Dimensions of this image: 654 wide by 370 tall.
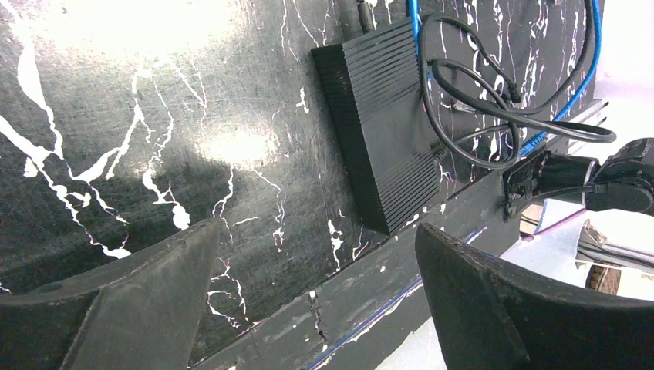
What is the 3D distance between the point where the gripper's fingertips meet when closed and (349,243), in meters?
0.119

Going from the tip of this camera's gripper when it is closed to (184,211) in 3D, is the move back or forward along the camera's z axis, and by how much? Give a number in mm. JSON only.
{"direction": "forward", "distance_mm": 30}

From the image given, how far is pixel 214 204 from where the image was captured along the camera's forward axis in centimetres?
18.9

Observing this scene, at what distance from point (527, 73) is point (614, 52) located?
1.068ft

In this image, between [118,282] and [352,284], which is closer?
[118,282]

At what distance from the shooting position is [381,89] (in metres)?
0.218

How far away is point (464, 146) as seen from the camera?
0.342 metres

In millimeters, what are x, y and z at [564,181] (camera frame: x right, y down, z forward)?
(310, -9, 419)

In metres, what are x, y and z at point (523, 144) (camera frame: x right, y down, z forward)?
(0.250, -0.054, 0.408)

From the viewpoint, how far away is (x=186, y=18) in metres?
0.162

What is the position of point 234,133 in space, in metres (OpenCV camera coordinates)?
(-0.049, -0.031, 0.188)

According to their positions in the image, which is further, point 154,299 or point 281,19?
point 281,19

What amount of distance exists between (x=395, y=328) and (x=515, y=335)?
27.2cm

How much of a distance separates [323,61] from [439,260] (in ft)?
0.463

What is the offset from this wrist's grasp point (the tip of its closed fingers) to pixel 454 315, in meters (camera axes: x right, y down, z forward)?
(0.046, 0.023, -0.042)

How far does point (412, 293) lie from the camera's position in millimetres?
331

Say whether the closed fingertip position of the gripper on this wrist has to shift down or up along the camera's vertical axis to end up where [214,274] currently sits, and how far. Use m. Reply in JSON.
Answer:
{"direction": "down", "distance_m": 0.034}

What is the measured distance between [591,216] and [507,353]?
806mm

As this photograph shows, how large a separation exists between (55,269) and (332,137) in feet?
0.555

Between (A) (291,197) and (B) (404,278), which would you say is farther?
(B) (404,278)

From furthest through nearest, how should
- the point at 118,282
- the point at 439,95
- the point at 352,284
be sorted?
the point at 439,95 → the point at 352,284 → the point at 118,282

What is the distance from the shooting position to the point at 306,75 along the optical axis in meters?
0.209

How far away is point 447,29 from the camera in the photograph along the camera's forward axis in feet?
0.950

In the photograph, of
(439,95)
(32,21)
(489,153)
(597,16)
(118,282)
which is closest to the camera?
(118,282)

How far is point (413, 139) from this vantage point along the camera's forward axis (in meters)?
0.249

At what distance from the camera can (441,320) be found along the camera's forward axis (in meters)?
0.118

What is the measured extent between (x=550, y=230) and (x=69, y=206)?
63.8 cm
